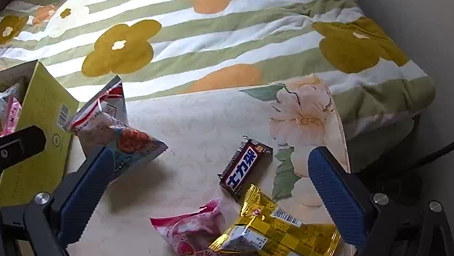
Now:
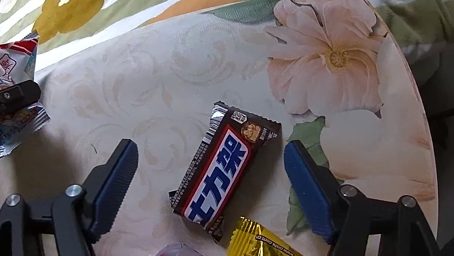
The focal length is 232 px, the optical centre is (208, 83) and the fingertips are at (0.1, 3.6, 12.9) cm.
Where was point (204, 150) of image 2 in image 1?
[237, 154]
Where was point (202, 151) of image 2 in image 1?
[236, 154]
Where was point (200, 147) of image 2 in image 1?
[236, 153]
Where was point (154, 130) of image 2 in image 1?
[210, 146]
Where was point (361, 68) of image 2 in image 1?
[316, 126]
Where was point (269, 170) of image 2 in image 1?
[265, 167]
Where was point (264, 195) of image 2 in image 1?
[262, 178]
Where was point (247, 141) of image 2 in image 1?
[257, 151]
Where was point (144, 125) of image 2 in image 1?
[205, 143]
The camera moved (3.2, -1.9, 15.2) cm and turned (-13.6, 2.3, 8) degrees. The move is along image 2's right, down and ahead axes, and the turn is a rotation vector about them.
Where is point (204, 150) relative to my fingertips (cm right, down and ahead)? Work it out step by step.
In image 1: (237, 154)
Lens distortion: small
Corrected for the turn = (237, 154) rotated by (13.6, -2.3, -8) degrees = (232, 93)
Disparity in y = 93 − 150 = -57 px
Pixels from centre = 93 − 83 = 10 px
Depth = (focal length × move down − pixels from centre × move ahead) / disparity = (232 × (-1.9) − 10 × 15.2) / (-57) = (-440.8 − 152) / (-57) = -592.8 / (-57) = 10.4 cm
Right of the camera = (x − centre x) × depth / focal length = (204 − 208) × 10.4 / 232 = -0.2 cm
Down from the camera = (y − centre y) × depth / focal length = (150 − 83) × 10.4 / 232 = 3.0 cm
From the fingertips = (right, down, depth) − fingertips = (-0.2, 3.0, 10.4) − (0.1, 3.6, 12.9) = (-0.3, -0.6, -2.5) cm
Would closing now pinch that exact spot? maybe
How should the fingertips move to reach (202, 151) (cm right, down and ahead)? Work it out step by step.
In image 1: (236, 154)
Lens distortion: too large to triangulate
Estimated depth ≈ 11.3 cm
Right of the camera = (x − centre x) × depth / focal length = (202 − 208) × 11.3 / 232 = -0.3 cm
Down from the camera = (y − centre y) × depth / focal length = (151 − 83) × 11.3 / 232 = 3.3 cm
From the fingertips = (right, down, depth) − fingertips = (-0.3, 3.3, 11.3) − (0.1, 3.6, 12.9) = (-0.4, -0.3, -1.6) cm
Would closing now pinch that exact spot? yes
